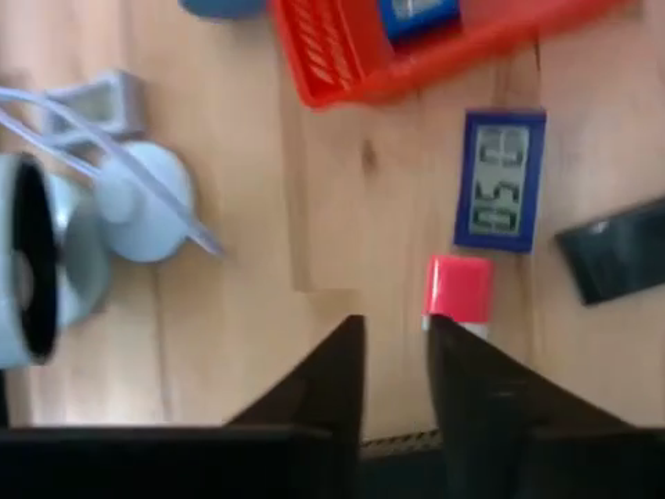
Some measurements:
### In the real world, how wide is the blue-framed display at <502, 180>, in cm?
3.4 cm

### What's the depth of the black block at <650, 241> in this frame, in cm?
18.2 cm

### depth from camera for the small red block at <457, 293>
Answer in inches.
7.6 in

